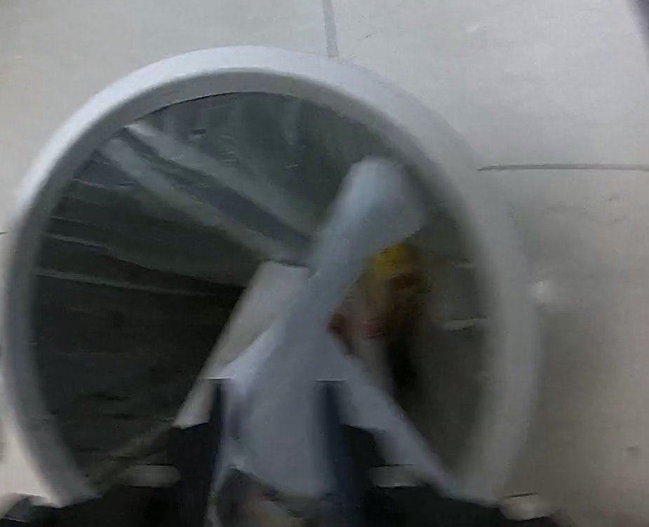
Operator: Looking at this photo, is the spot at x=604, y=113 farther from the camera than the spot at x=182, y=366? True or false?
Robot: True
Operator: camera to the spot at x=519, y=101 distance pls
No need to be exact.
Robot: 38 centimetres
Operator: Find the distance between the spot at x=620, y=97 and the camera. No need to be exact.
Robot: 35 centimetres
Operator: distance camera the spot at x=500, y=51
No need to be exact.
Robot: 38 centimetres
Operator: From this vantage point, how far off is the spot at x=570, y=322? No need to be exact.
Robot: 36 centimetres
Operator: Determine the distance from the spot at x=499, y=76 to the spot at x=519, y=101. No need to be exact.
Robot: 3 centimetres
